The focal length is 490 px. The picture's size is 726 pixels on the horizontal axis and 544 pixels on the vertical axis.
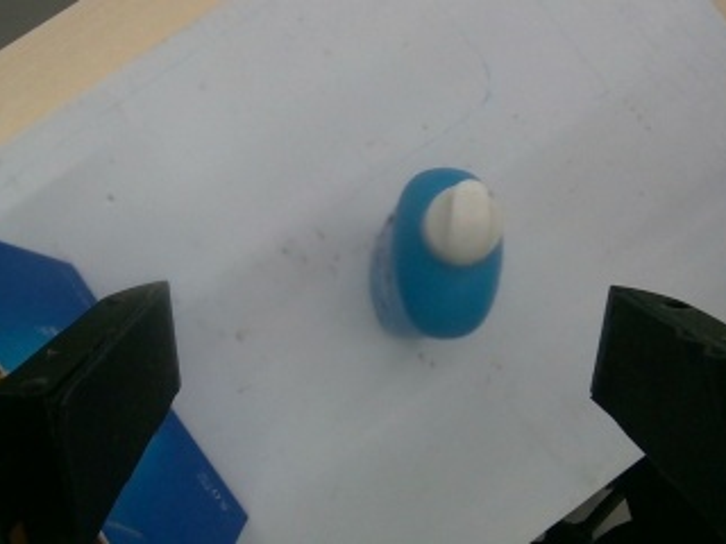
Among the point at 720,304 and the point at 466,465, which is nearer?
the point at 466,465

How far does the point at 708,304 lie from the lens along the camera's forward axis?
1.354 feet

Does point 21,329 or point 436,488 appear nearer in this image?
point 21,329

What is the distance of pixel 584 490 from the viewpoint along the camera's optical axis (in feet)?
1.28

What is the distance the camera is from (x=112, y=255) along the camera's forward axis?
38.6 cm

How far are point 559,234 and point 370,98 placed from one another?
0.19 m

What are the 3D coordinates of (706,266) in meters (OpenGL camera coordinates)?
(0.279, 0.005, -0.416)

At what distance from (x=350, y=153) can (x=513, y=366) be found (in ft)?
0.71

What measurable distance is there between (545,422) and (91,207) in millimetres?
403

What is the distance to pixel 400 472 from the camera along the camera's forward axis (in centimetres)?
38.2

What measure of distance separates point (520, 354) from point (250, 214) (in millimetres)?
244

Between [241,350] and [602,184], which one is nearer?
[241,350]

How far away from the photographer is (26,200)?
15.22 inches

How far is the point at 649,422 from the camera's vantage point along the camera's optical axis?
8.7 cm

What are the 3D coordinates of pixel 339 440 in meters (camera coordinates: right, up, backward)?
(-0.019, -0.131, -0.382)

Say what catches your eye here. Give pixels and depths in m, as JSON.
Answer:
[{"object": "bottle", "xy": [443, 255], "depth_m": 0.211}]

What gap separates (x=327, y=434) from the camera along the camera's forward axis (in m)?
0.38

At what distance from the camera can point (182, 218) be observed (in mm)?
393
